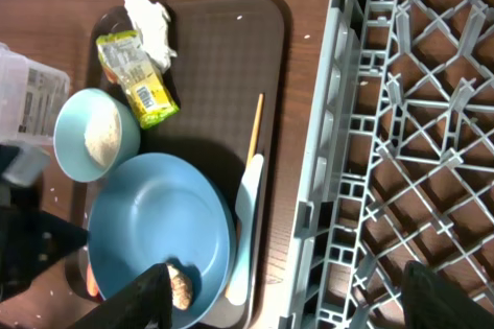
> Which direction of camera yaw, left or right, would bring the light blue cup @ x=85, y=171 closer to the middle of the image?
left
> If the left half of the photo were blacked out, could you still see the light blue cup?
no
